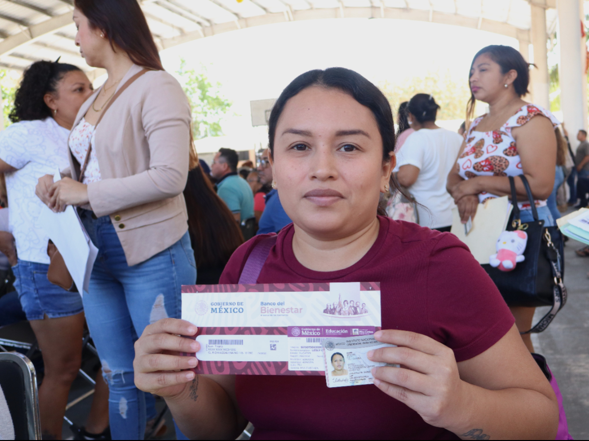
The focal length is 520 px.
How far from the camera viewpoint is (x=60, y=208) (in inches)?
74.4

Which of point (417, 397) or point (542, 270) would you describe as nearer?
point (417, 397)

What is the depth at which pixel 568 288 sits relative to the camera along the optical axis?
5741mm

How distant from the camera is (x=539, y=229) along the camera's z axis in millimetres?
2132

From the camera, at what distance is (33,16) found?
18.3 metres

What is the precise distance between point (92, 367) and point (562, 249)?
3.56m

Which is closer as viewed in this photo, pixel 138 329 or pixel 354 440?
pixel 354 440

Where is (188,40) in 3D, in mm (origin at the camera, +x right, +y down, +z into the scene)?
(-5129, -8730, 25163)

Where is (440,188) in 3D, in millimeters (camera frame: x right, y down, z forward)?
(1029, -226, 3620)

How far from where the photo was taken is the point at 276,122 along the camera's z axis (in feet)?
4.52

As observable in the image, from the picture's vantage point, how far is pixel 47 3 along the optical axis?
17817mm

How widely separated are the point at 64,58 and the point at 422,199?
24808mm

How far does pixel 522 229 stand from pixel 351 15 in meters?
24.9

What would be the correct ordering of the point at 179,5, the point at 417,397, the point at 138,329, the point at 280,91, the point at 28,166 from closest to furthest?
the point at 417,397
the point at 280,91
the point at 138,329
the point at 28,166
the point at 179,5

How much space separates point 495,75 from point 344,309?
1.98m

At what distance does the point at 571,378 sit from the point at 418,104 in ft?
7.08

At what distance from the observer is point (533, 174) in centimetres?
227

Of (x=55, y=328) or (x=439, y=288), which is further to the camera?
(x=55, y=328)

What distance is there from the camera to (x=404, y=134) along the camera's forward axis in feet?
13.6

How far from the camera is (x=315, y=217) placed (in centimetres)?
120

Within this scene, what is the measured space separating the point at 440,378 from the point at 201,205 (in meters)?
2.52

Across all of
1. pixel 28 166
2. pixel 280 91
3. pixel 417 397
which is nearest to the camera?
pixel 417 397

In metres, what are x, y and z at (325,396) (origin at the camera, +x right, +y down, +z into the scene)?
(0.07, 0.39, 1.15)
